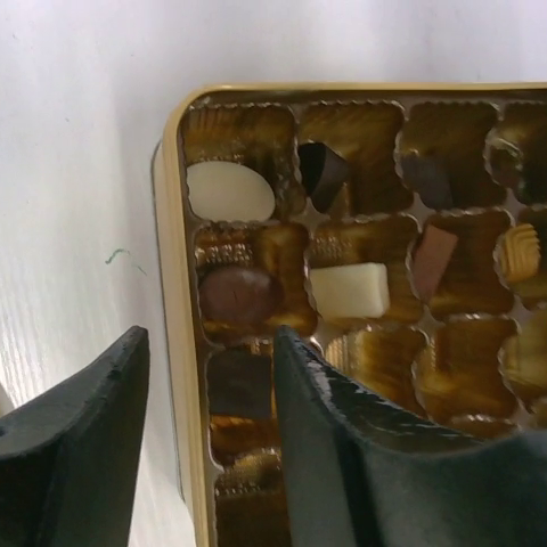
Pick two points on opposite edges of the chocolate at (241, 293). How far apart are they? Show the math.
Real span ≈ 2.2 cm
Opposite edges: (241, 267), (241, 324)
Span in the image = 324 − 267 = 57 px
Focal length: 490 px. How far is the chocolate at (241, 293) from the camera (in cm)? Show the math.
Depth = focal length × real span ÷ span in the image = 490 × 2.2 ÷ 57 = 18.9 cm
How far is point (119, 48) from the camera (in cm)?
21.1
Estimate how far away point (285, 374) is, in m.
0.11
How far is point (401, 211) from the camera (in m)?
0.20
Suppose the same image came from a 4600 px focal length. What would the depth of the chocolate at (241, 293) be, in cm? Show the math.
Depth = focal length × real span ÷ span in the image = 4600 × 2.2 ÷ 57 = 177.5 cm
